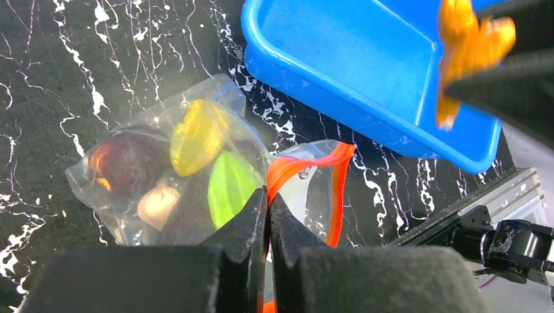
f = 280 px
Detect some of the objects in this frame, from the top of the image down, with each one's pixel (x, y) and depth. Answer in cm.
- blue plastic bin: [370, 66]; 48.5 cm
- dark red toy fruit: [129, 163]; 33.5 cm

